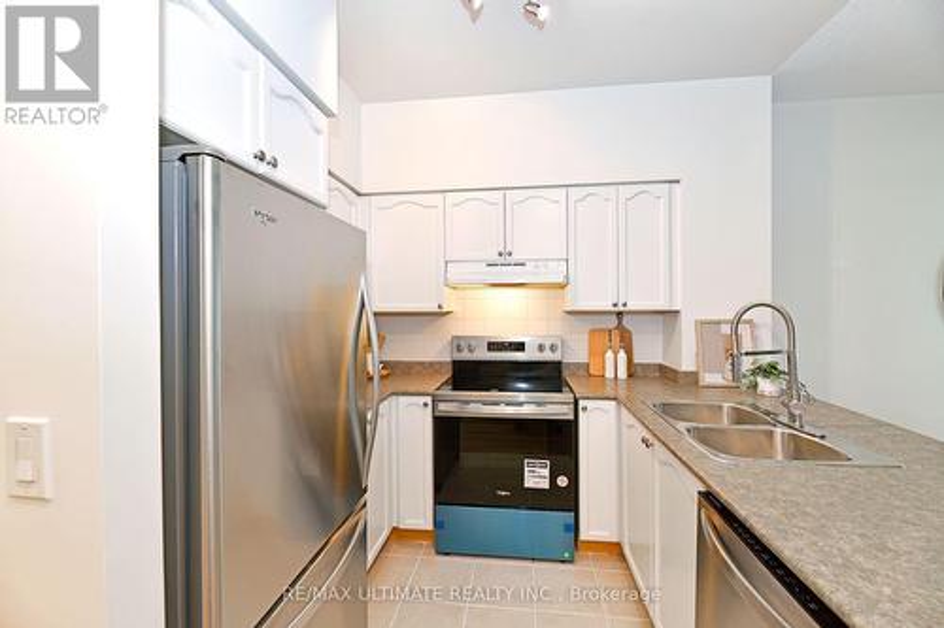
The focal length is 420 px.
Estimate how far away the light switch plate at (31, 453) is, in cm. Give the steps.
Edge pixels: (27, 416), (30, 499)
Real span ≈ 13.4 cm
Span in pixels = √((30 − 27)² + (499 − 416)²) = 83 px
Depth = focal length × real span / span in pixels = 420 × 13.4 / 83 = 67.8 cm
